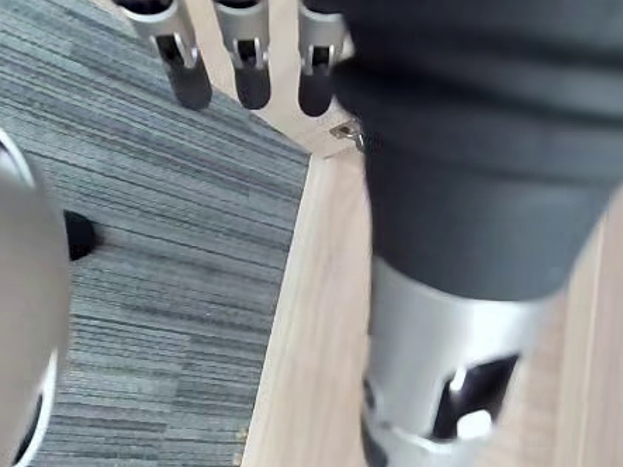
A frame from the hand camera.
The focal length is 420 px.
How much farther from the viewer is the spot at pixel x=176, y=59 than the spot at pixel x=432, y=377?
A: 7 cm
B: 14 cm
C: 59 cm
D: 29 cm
A
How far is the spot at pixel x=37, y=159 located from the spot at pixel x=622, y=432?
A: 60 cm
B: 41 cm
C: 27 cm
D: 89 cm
A
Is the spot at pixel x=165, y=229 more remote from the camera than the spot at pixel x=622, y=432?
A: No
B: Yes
B
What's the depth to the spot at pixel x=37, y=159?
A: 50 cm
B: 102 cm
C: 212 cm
A
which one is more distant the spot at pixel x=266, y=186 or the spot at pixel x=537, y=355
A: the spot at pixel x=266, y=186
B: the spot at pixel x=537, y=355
A
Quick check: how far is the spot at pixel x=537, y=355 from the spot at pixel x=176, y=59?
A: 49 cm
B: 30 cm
B
